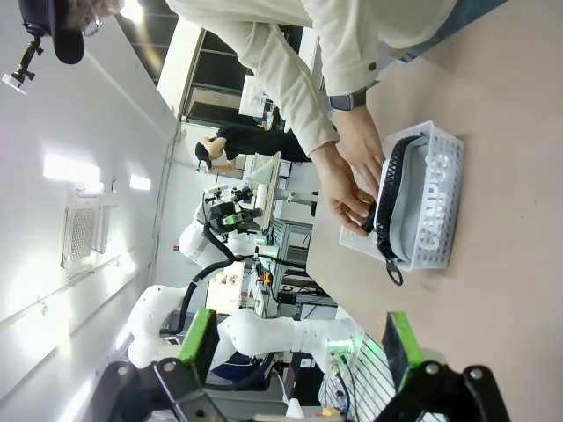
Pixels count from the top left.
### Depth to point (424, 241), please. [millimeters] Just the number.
409

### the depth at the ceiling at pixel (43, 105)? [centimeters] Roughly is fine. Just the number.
159

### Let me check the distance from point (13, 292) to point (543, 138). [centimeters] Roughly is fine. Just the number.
256

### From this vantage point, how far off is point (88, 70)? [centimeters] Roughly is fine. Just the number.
201

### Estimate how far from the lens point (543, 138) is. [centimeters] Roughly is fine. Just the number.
27

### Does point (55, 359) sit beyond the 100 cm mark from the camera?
Yes

